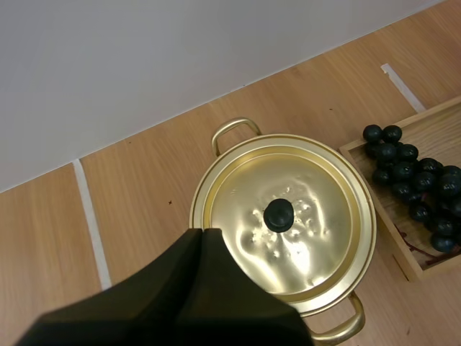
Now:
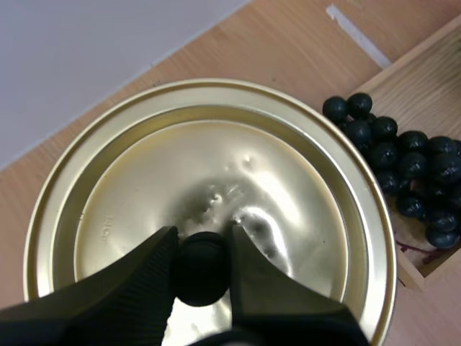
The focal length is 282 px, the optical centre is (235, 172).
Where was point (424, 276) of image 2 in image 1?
[423, 269]
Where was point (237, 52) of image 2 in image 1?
[307, 86]
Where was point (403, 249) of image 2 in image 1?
[411, 249]
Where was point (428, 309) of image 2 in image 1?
[425, 303]
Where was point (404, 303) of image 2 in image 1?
[405, 293]
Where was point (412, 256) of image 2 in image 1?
[418, 256]
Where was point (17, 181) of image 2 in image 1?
[140, 145]
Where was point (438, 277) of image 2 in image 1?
[435, 273]
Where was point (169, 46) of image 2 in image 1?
[259, 75]
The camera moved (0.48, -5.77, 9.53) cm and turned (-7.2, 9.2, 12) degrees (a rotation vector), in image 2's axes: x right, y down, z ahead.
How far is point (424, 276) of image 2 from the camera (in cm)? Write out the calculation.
Match in image 1: (423, 269)
Lens distortion: small
Corrected for the turn = (423, 269) rotated by (7.2, -9.2, -12) degrees = (370, 193)
Disparity in y = 193 - 276 = -83 px
Pixels from centre = 193 - 172 = 21 px
Depth = (focal length * move down - pixels from centre * move ahead) / disparity = (282 * (-5.77) - 21 * 9.53) / (-83) = (-1627.14 - 200.13) / (-83) = -1827.27 / (-83) = 22.0 cm
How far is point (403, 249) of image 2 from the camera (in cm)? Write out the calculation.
Match in image 1: (411, 249)
Lens distortion: small
Corrected for the turn = (411, 249) rotated by (7.2, -9.2, -12) degrees = (358, 178)
Disparity in y = 178 - 249 = -71 px
Pixels from centre = 178 - 172 = 6 px
Depth = (focal length * move down - pixels from centre * move ahead) / disparity = (282 * (-5.77) - 6 * 9.53) / (-71) = (-1627.14 - 57.18) / (-71) = -1684.32 / (-71) = 23.7 cm
